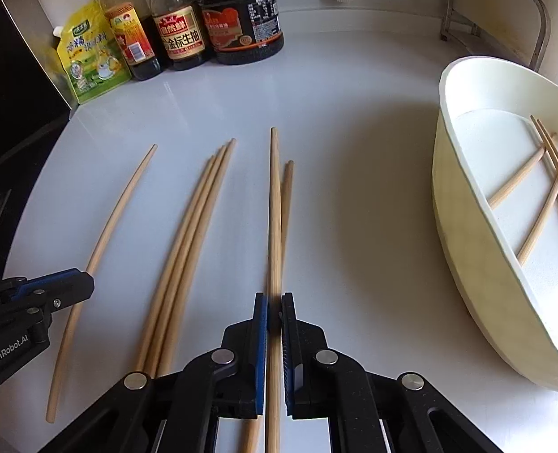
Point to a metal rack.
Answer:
[495, 6]

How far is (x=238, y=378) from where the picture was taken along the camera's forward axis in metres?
0.07

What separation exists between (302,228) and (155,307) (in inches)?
4.53

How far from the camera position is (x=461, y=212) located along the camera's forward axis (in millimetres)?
114

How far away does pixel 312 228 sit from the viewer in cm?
18.8

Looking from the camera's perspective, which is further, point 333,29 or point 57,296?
point 333,29

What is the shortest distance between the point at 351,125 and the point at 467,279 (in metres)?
0.17

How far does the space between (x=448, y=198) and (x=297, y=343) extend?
0.11 meters

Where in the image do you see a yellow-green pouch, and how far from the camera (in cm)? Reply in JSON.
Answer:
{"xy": [92, 56], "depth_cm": 31.9}

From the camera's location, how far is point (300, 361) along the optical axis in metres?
0.08

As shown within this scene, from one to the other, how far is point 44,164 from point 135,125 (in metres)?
0.19

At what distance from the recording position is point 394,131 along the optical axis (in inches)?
8.91

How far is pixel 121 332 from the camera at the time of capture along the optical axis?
0.543 ft

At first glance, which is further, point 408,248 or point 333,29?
point 333,29

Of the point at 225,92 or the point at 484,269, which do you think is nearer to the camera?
the point at 484,269

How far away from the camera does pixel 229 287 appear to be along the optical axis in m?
0.17

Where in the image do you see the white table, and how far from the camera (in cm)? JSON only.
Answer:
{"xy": [360, 203], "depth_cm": 19.3}

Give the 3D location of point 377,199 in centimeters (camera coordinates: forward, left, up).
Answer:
(19.3, -7.2, 2.0)

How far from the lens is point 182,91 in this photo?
31.0 cm

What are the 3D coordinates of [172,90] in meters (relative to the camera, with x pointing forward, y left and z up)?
(0.317, 0.141, 0.183)
